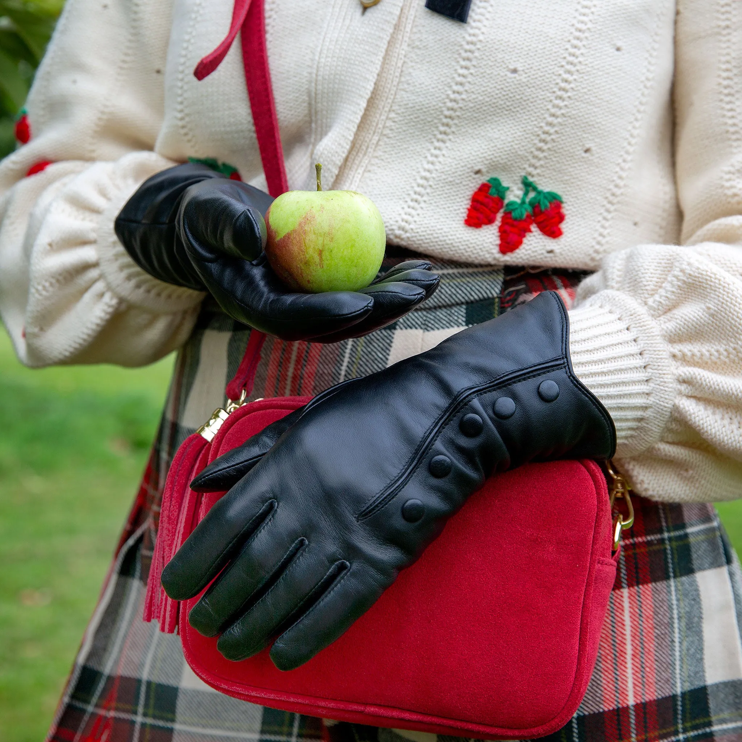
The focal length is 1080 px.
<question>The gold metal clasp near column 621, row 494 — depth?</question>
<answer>61.9 cm</answer>
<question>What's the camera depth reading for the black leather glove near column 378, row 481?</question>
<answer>54.6 cm</answer>
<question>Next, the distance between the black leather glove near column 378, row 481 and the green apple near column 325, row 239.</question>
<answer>13.4 cm</answer>
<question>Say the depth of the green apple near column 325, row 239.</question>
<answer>58.1 cm</answer>
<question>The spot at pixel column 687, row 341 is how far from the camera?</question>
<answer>59.7 cm</answer>
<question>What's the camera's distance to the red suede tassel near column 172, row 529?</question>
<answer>61.0 cm</answer>
